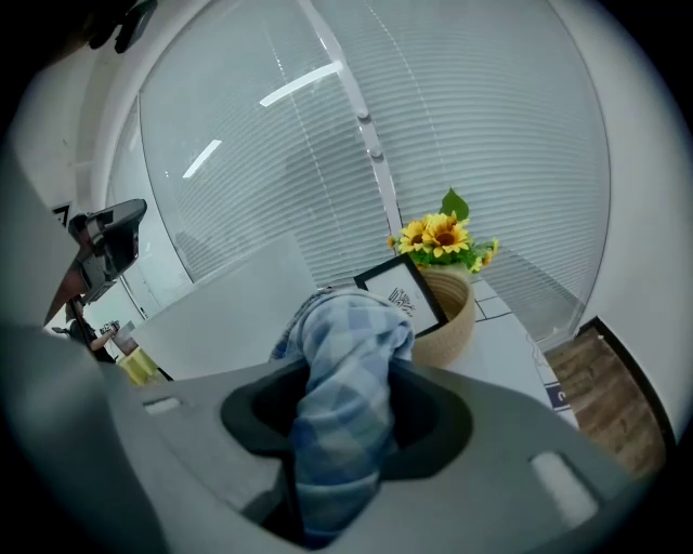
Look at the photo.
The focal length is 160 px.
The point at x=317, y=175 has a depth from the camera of forty-four centimetres.
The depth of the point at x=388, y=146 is thirty-six centimetres.
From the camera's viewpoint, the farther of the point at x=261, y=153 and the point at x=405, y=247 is the point at x=261, y=153.
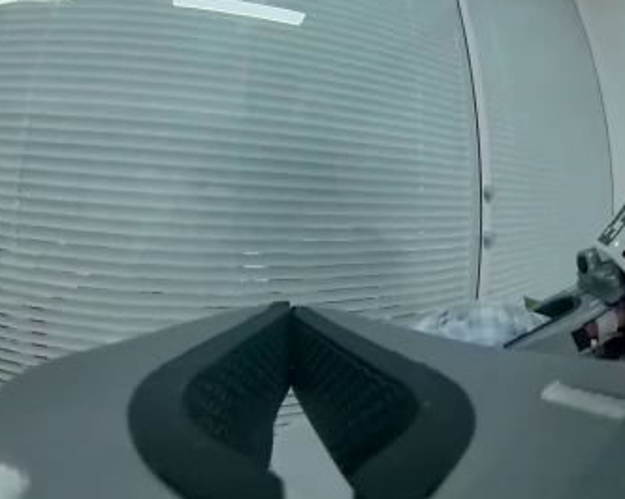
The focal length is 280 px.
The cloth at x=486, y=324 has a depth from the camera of twenty-five centimetres.
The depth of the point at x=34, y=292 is thirty-five centimetres.
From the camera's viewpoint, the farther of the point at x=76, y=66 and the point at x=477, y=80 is the point at x=477, y=80.
